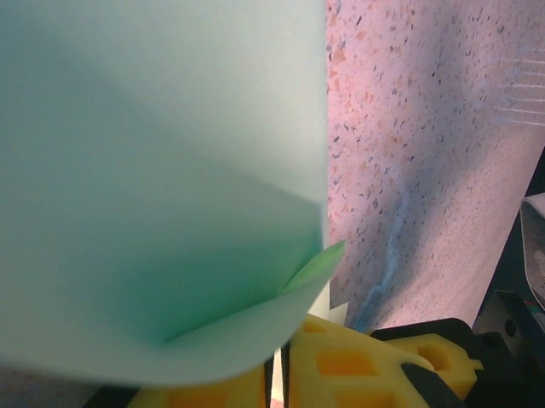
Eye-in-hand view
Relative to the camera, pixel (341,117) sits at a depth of 0.090 meters.
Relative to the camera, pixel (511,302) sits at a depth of 0.132 meters.
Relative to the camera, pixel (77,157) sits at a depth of 0.048 meters.
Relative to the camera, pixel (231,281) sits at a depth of 0.080 meters.
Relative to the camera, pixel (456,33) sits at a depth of 0.126 meters.
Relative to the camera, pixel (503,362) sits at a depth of 0.116 meters.
